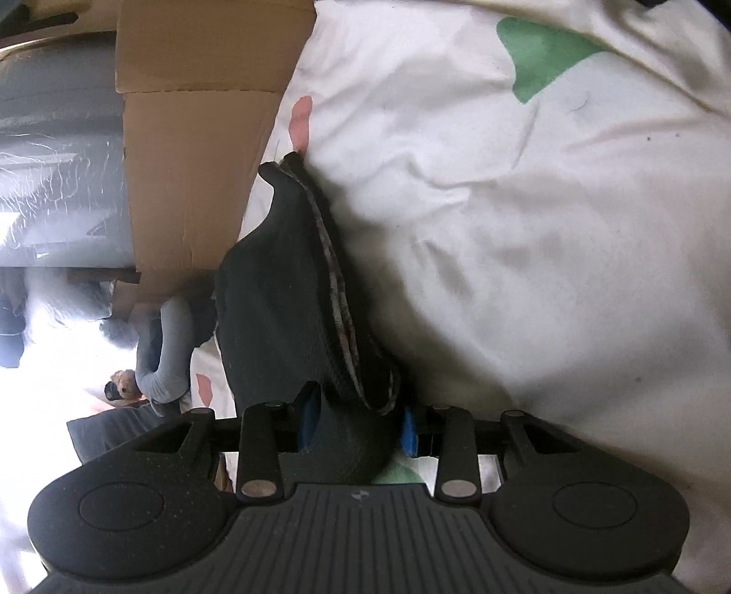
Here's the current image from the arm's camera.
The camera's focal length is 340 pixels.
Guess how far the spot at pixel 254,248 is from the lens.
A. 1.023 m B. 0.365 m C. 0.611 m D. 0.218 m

D

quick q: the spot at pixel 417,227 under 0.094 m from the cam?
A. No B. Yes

A

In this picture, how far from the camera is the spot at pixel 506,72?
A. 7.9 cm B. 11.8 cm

A

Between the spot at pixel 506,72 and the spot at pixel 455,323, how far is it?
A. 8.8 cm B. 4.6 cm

A

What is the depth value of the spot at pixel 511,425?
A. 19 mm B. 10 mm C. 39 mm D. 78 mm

D

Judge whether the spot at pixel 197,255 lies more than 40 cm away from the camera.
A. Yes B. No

A

